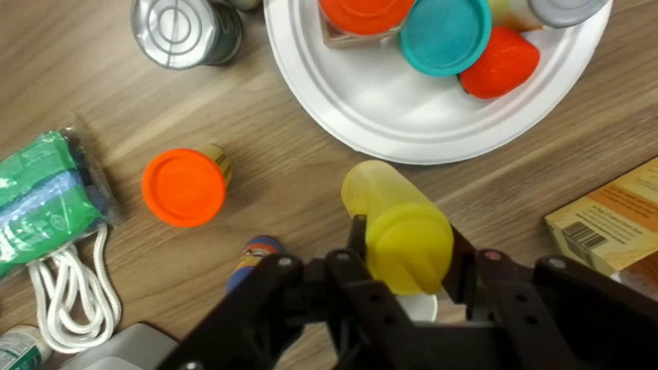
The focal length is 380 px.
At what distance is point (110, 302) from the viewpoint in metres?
0.319

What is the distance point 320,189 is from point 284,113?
0.212 ft

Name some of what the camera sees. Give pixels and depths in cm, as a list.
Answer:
- strawberry toy (501,64): 22.2 cm

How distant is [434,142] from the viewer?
0.264 meters

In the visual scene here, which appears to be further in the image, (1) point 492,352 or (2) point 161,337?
(2) point 161,337

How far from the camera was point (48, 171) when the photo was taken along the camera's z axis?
0.256 m

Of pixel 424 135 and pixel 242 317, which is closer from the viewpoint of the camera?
pixel 242 317

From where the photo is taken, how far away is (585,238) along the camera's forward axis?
0.846 feet

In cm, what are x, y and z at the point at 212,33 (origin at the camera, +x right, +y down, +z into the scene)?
(-6.3, -8.1, 19.9)

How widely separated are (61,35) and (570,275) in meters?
0.323

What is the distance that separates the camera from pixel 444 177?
29.1 cm

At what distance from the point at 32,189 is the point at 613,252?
1.256 ft

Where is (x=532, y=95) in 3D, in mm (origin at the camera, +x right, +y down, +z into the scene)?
(136, -62, 254)

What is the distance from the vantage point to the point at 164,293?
32.3 centimetres

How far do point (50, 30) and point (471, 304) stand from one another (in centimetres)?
31.0

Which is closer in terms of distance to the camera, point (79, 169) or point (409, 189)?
point (409, 189)

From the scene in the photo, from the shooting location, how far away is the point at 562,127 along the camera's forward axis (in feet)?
0.917

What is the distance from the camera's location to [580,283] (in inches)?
4.33
